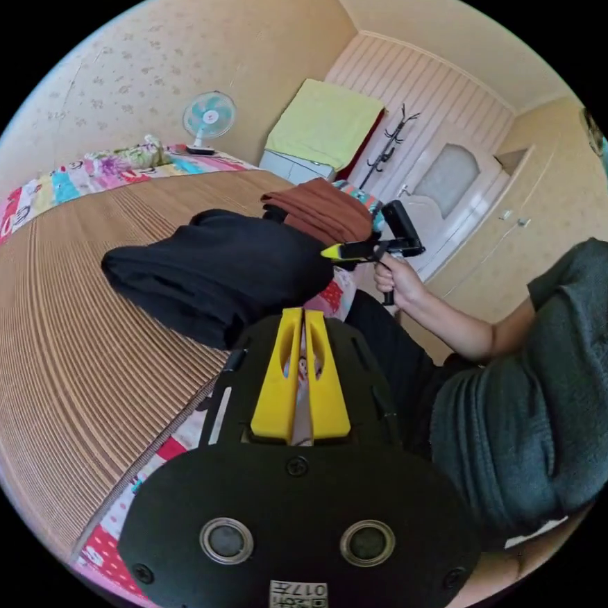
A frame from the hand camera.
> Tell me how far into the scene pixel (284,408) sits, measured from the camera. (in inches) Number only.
2.6
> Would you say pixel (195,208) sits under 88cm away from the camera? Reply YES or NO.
YES
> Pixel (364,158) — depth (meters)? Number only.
1.436
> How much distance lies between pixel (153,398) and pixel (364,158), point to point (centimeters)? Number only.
202.0
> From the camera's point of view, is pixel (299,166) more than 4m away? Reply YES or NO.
NO
